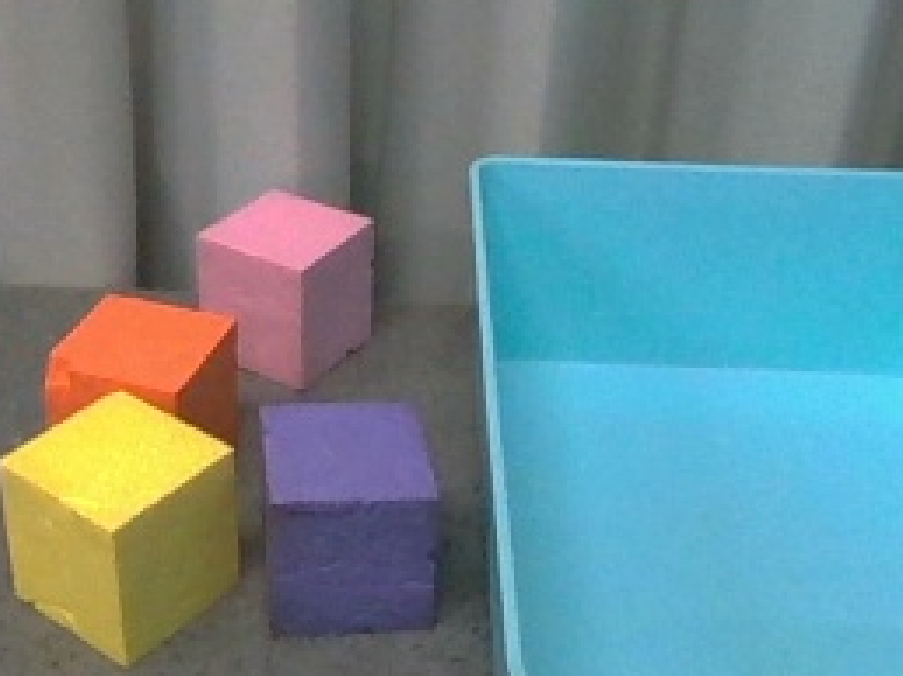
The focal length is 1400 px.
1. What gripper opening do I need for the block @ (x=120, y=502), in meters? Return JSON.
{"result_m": 0.095}
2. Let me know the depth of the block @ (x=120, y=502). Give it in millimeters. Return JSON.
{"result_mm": 467}
